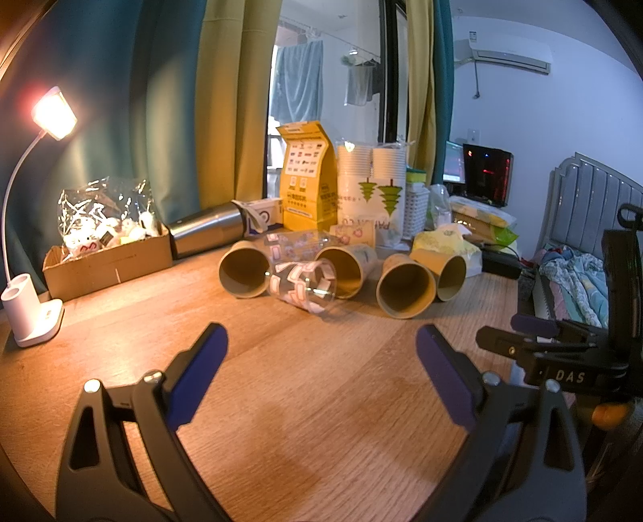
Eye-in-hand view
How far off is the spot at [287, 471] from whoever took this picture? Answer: 4.8 inches
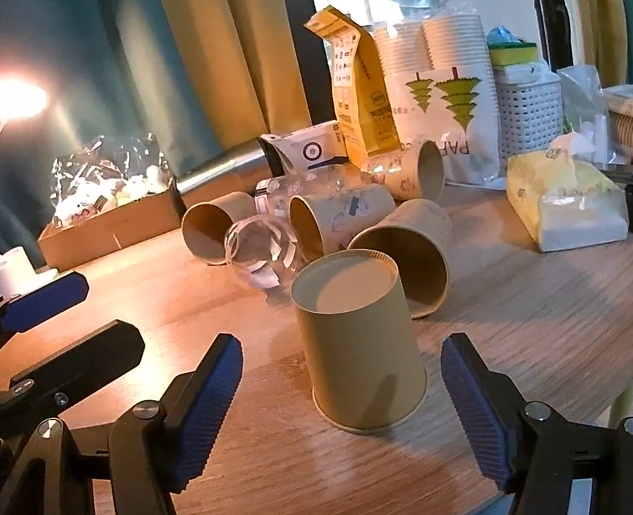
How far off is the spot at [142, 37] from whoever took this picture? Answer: 17.0 inches
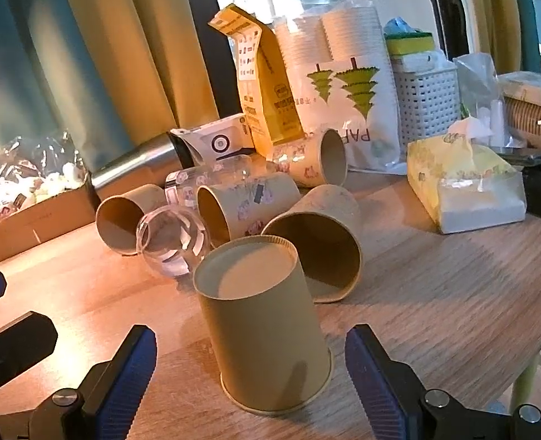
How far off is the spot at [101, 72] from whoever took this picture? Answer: 18.8 inches
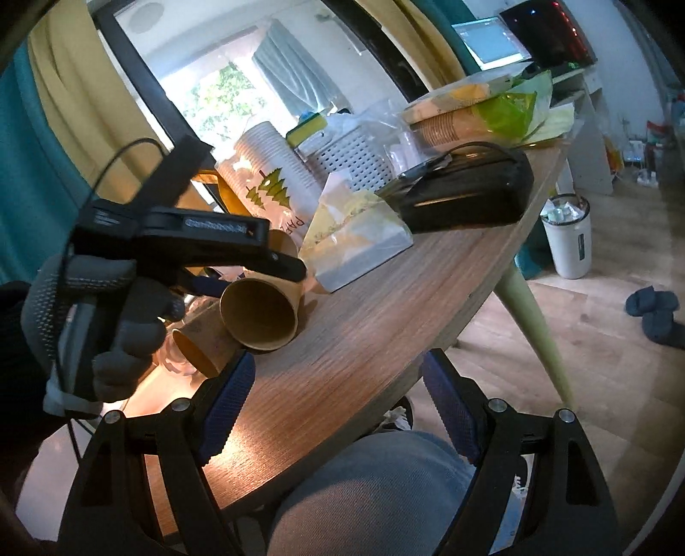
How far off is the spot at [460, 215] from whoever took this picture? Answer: 7.1 inches
